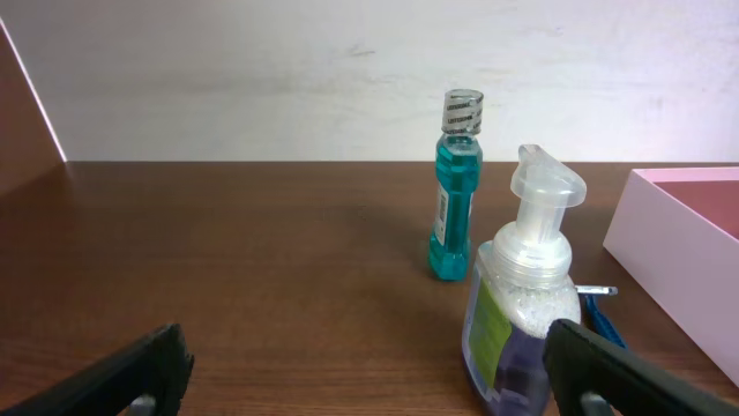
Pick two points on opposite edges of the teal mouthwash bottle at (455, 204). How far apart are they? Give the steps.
True size ~ 17.7 cm
Edge pixels: (450, 280), (464, 89)
Size in pixels = sqrt((464 - 450)**2 + (280 - 89)**2) = 192 px
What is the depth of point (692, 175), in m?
0.366
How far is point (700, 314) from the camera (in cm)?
29.1
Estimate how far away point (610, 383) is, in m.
0.071
